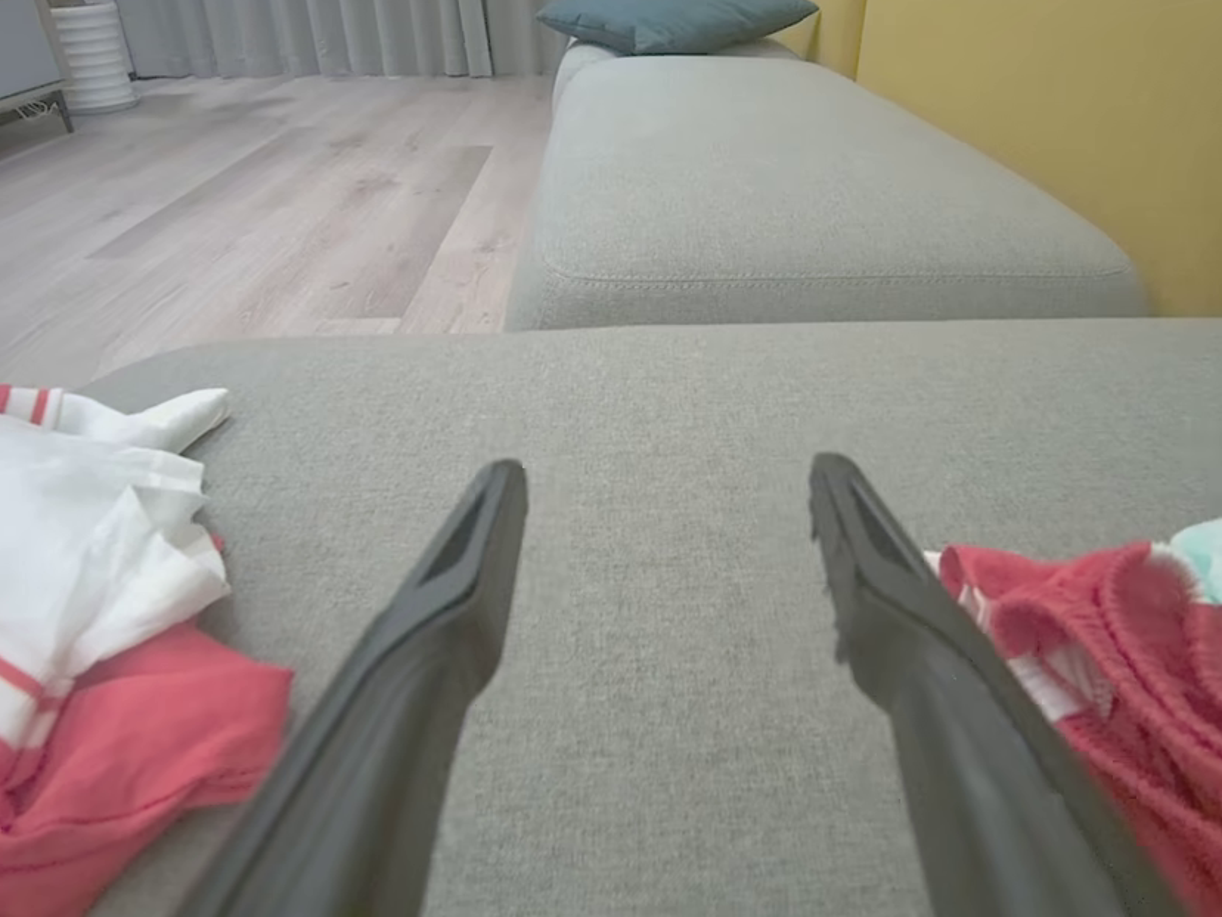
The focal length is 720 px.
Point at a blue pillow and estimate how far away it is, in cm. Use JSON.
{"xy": [694, 11], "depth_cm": 153.6}
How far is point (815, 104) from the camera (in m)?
1.042
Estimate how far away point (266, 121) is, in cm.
257.4
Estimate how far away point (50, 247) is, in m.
1.522
